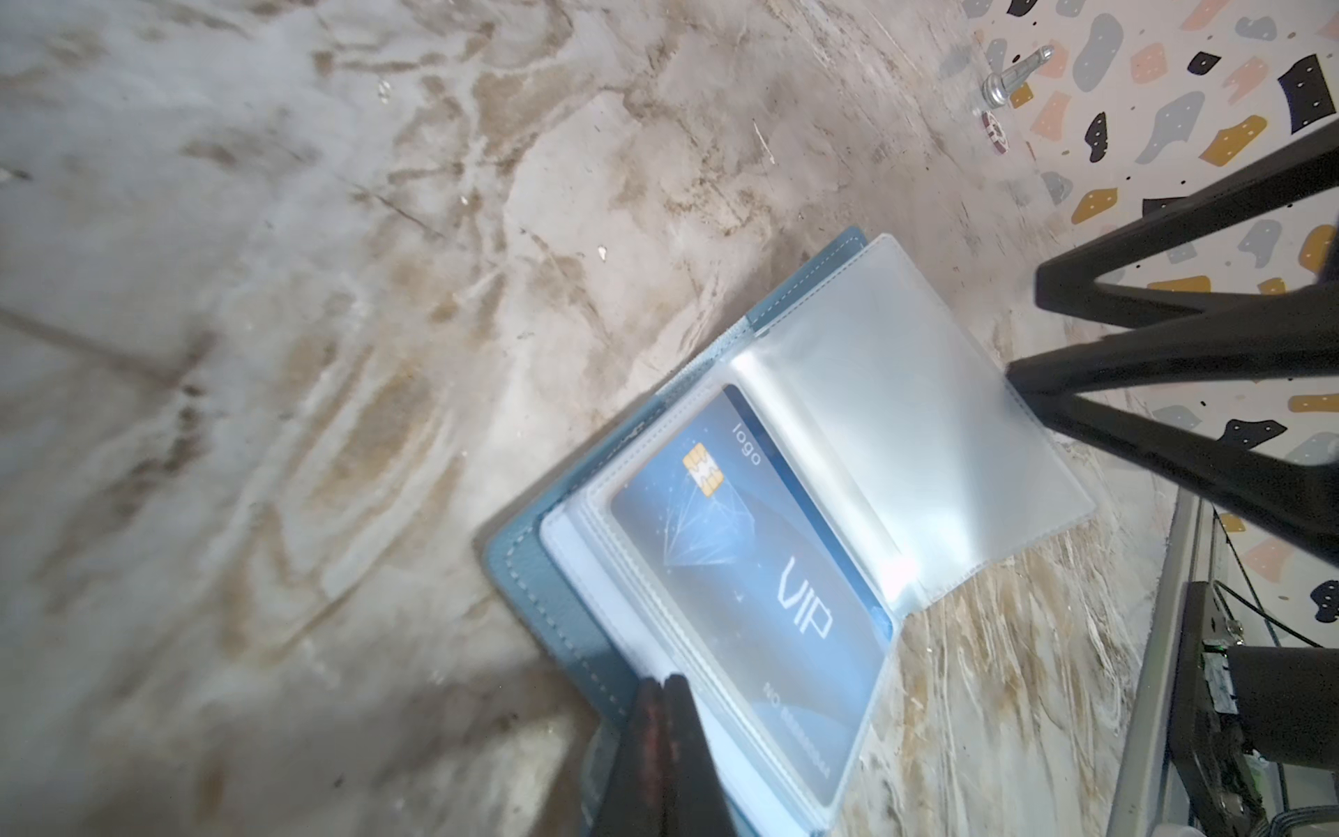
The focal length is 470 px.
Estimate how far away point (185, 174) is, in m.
0.080
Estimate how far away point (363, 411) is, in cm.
8.5
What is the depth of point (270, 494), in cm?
7.5
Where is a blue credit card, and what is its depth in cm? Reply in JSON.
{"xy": [732, 536], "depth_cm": 11.3}
